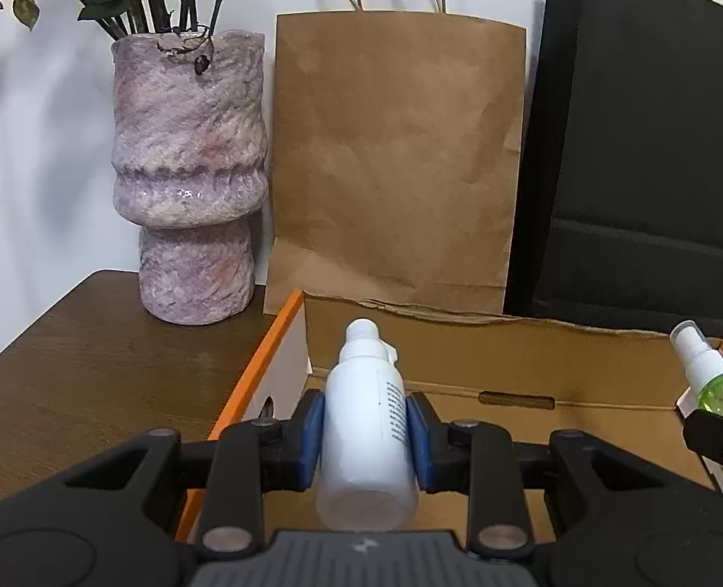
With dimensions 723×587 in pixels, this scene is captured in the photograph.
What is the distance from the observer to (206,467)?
0.300ft

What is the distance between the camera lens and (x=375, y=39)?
0.331 meters

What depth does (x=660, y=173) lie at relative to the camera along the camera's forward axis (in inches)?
11.55

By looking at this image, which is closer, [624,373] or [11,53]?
[624,373]

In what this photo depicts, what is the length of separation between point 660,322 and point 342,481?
34.7 centimetres

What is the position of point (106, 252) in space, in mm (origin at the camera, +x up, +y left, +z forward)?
(47, 303, 499)

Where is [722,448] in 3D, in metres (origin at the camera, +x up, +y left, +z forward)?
(-0.063, -0.143, 0.139)

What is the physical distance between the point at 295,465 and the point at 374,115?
1.017 ft

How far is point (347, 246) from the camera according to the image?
0.394m

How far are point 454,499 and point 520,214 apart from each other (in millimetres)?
244

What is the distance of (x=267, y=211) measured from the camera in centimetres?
43.5

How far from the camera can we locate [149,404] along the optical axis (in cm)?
29.9

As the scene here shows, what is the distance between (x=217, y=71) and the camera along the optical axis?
29.9 cm

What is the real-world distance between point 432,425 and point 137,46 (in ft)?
1.034

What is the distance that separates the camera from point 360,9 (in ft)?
1.170

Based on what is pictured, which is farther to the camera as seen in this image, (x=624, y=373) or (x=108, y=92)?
(x=108, y=92)

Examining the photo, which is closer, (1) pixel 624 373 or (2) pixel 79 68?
(1) pixel 624 373

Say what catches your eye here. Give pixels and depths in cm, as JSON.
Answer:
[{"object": "open cardboard box", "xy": [496, 364], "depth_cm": 32.0}, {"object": "green spray bottle", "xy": [717, 383], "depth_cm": 16.7}, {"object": "white bottle", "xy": [367, 433], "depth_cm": 12.3}, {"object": "brown paper bag", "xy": [395, 156], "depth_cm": 35.7}, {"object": "brown table", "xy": [74, 370], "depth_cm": 31.9}]
